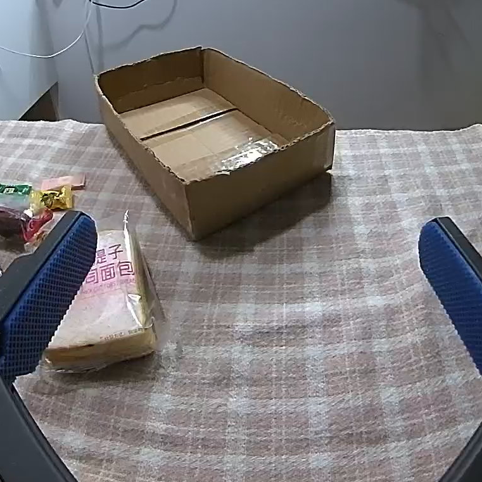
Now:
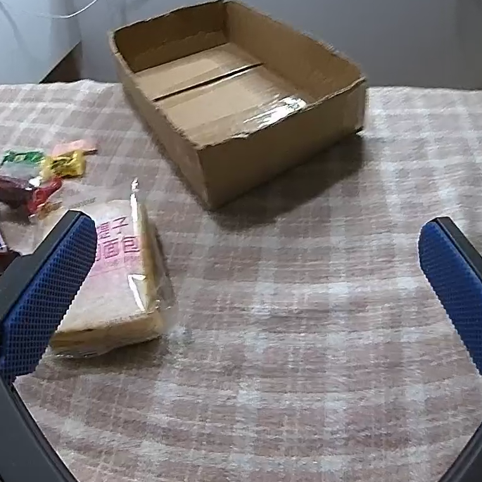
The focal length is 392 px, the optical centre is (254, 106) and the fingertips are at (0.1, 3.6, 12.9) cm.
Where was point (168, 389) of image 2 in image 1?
[163, 400]
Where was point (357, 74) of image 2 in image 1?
[326, 118]
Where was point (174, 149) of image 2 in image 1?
[160, 185]
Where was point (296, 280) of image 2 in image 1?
[275, 301]
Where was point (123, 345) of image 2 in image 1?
[120, 360]
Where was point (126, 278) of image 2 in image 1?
[123, 298]
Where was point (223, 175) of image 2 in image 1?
[206, 209]
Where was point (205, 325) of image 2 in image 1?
[194, 341]
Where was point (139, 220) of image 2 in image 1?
[131, 248]
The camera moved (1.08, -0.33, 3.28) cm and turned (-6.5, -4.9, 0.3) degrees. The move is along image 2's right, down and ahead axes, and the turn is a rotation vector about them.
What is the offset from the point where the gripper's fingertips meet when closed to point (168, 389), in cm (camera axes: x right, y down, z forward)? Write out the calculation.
In image 1: (163, 400)
Lens distortion: too large to triangulate
Estimated depth ~ 17.5 cm
Right of the camera ~ -4.9 cm
Down from the camera ~ 16.1 cm
From the fingertips = (right, down, depth) - fingertips = (-4.9, 16.1, 17.5) - (0.1, 3.6, 12.9) = (-5.0, 12.5, 4.6) cm
Is that point where the fingertips would close? no
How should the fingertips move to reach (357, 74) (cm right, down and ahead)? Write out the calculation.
In image 1: (326, 118)
Lens distortion: small
With the camera's turn undone = (326, 118) rotated by (6.5, 4.9, -0.3) degrees = (362, 73)
Disparity in x = 362 - 357 = 5 px, too small to triangulate
Estimated depth ~ 33.4 cm
Right of the camera ~ 9.0 cm
Down from the camera ~ -2.8 cm
From the fingertips = (right, down, depth) - fingertips = (9.0, -2.8, 33.4) - (0.1, 3.6, 12.9) = (8.9, -6.4, 20.5) cm
Is that point where the fingertips would close? no
